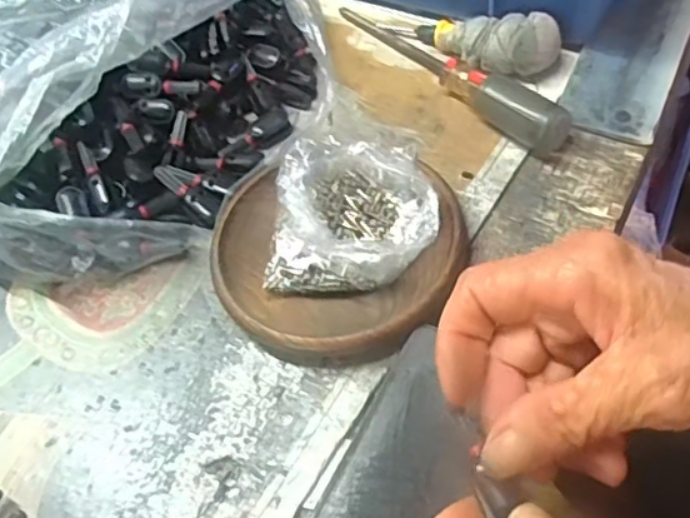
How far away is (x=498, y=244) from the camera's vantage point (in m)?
0.330

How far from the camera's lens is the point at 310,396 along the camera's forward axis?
11.76 inches

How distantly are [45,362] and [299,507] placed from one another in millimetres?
142

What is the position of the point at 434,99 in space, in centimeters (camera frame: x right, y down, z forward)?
(5.0, -8.9, 39.1)

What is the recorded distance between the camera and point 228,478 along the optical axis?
0.284 meters

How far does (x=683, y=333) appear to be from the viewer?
203 millimetres

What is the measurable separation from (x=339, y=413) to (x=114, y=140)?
0.184 meters

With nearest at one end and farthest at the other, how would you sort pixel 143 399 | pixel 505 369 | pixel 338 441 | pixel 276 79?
1. pixel 505 369
2. pixel 338 441
3. pixel 143 399
4. pixel 276 79

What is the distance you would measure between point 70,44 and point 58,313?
0.126 metres

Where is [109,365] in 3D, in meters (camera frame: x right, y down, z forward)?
(-0.107, 0.049, 0.325)

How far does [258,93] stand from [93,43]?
3.78 inches

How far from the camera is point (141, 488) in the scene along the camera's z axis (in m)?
0.287

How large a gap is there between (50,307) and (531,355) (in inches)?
9.18

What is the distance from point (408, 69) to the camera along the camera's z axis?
0.408 meters

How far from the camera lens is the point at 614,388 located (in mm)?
204

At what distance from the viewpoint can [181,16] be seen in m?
0.375

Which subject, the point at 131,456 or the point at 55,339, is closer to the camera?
the point at 131,456

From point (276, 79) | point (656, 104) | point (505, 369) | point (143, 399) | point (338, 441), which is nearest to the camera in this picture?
point (505, 369)

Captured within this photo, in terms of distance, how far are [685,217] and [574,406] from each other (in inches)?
37.20

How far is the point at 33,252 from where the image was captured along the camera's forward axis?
32.8 centimetres

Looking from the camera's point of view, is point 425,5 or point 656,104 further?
point 425,5

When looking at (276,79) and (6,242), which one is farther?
(276,79)

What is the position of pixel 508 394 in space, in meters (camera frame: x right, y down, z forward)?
(0.055, 0.046, 0.237)
